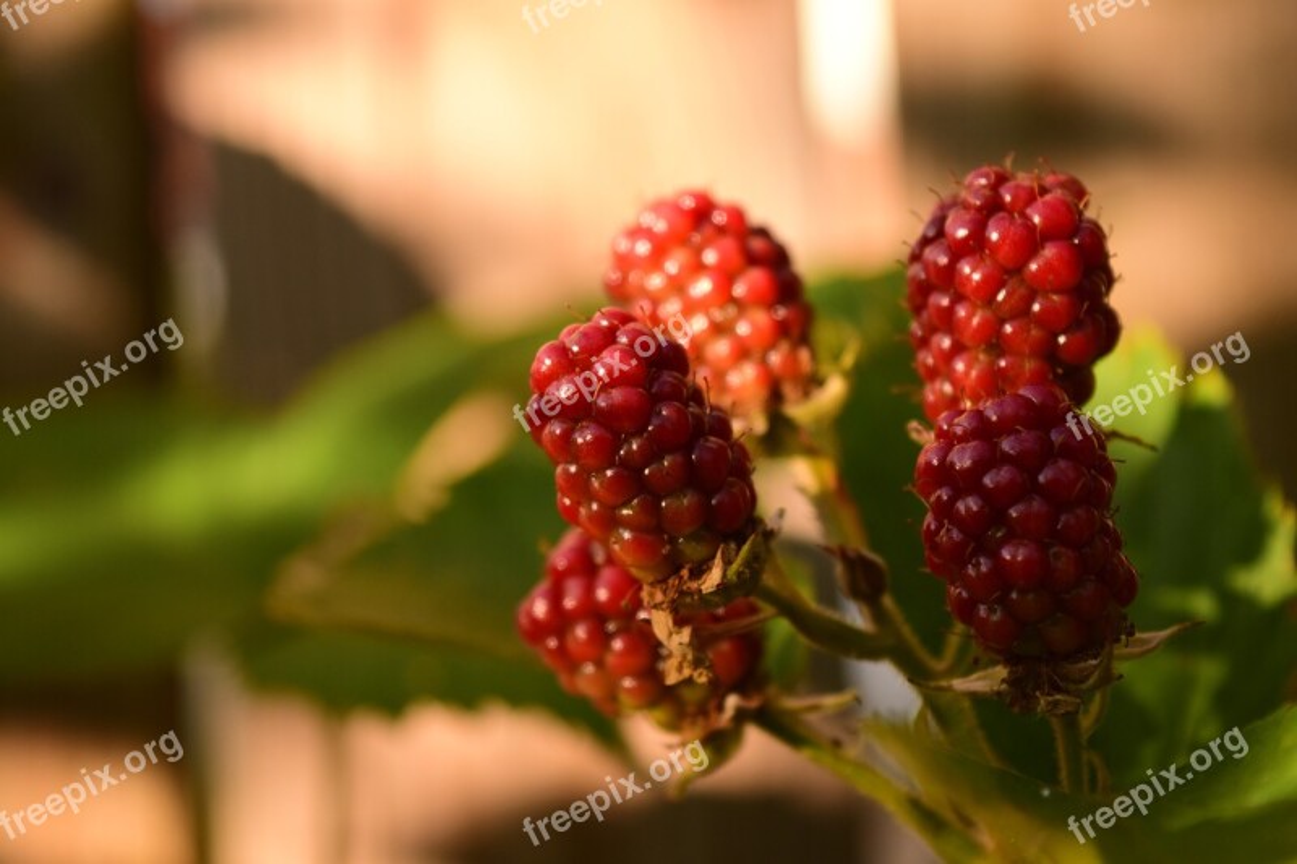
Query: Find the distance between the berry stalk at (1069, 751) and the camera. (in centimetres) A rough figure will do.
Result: 16 centimetres
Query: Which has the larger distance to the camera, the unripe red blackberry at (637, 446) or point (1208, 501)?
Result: point (1208, 501)
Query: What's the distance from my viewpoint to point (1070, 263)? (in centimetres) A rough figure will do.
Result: 16 centimetres
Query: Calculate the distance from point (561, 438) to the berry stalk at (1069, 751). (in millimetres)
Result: 46 millimetres
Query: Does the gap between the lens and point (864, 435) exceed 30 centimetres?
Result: nope
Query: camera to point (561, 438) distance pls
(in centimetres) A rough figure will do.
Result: 15 centimetres
